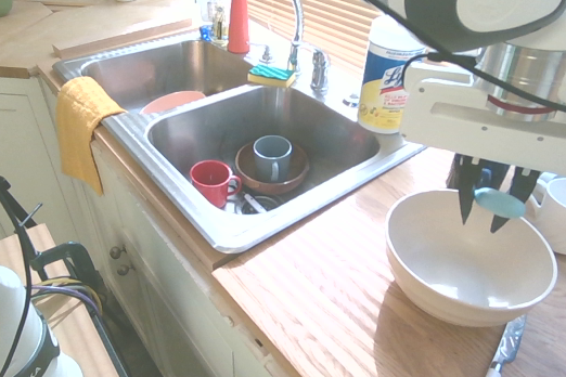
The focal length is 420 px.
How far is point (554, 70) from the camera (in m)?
0.310
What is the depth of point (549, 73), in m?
0.312
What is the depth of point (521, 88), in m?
0.328
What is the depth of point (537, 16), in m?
0.264
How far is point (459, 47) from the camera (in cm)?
28.4
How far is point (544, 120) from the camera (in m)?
0.359
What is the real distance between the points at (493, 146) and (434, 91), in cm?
7.5
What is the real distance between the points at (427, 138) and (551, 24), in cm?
15.8
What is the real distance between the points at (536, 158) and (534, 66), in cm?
10.2
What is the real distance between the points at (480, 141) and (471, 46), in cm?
14.3
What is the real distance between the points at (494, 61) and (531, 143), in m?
0.090
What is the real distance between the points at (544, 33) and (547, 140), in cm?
10.7
